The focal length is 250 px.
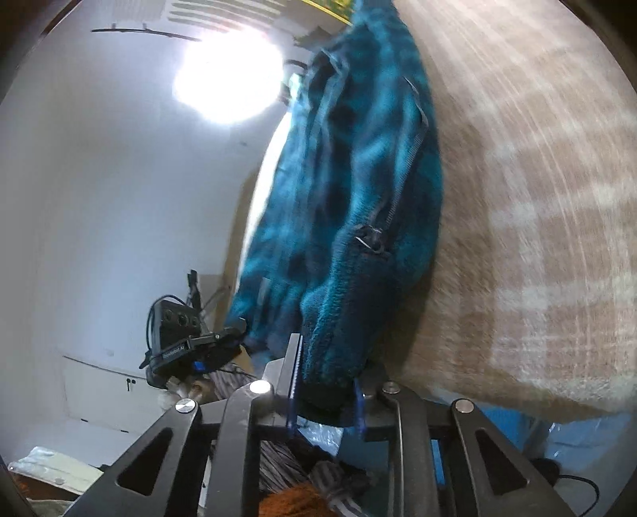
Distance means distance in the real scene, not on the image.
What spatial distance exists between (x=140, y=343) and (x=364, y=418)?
2875mm

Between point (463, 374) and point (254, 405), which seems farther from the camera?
point (463, 374)

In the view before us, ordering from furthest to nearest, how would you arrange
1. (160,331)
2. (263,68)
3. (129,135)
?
(129,135) → (263,68) → (160,331)

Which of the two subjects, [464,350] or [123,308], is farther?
[123,308]

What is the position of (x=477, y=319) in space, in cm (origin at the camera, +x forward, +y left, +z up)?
(10.1, -7.7, -2.1)

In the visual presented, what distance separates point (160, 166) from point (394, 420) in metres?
2.799

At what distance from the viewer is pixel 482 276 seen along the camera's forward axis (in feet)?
0.339

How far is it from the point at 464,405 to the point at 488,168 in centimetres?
12.1

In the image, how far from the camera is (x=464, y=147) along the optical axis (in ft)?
0.394

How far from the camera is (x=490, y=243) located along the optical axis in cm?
10.2

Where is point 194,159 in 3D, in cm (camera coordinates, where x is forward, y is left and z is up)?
(214.7, 131.5, 122.1)

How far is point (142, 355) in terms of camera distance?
207.0 cm

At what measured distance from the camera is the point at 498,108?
96mm

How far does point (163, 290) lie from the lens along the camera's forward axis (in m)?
2.259

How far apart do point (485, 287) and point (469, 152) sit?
8.3cm

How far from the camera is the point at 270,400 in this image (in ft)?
0.237

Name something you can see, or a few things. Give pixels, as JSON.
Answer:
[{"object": "plaid blanket", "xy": [537, 198]}]

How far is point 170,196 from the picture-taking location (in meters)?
2.163
